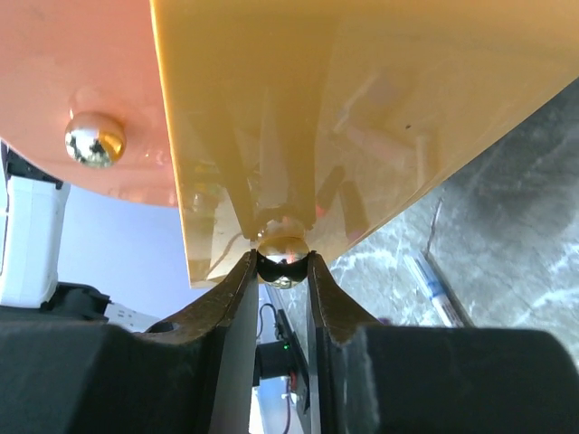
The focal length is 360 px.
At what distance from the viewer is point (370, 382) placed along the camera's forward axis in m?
0.031

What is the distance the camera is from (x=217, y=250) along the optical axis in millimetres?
166

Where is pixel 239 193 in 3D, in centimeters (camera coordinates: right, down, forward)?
(-2.0, -0.8, 12.2)

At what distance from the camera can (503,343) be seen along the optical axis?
0.110 feet

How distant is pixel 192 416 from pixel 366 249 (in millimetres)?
340

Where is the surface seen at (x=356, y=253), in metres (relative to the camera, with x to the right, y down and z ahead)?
(0.067, 0.042, 0.391)

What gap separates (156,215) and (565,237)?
2.534 feet

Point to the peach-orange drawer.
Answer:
[72,72]

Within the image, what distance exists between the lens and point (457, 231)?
242 millimetres

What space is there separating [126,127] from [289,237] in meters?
0.086

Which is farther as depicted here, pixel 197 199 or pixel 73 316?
pixel 73 316

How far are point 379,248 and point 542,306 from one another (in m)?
0.167

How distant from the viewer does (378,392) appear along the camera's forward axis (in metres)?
0.030

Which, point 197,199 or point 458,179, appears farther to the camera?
point 458,179

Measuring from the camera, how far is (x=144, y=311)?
85.8cm

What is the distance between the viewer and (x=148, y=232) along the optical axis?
806 mm

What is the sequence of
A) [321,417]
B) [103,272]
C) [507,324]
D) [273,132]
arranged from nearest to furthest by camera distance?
[321,417] → [273,132] → [507,324] → [103,272]

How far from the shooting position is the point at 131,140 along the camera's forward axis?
16.3 centimetres
